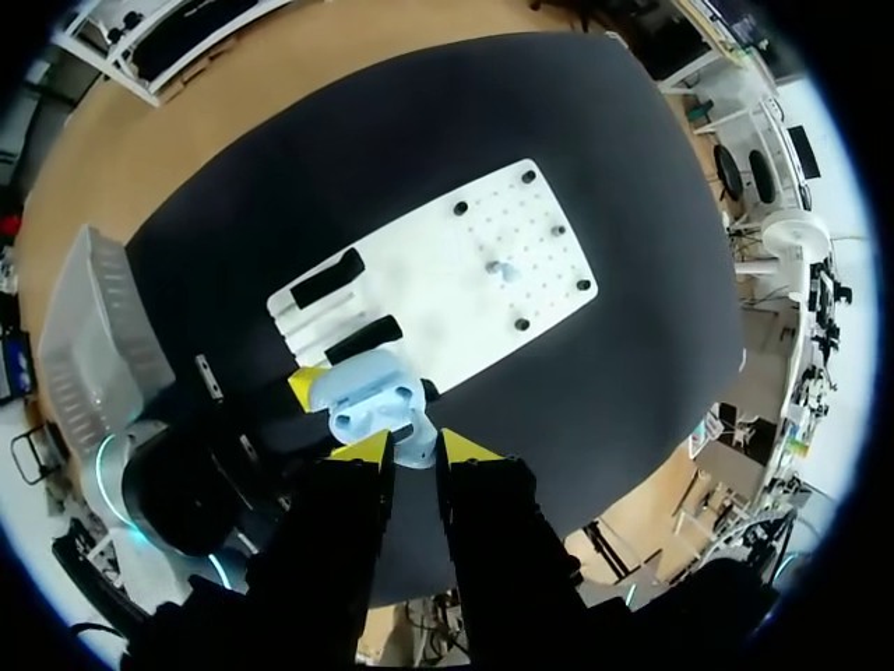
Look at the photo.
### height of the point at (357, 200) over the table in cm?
0.0

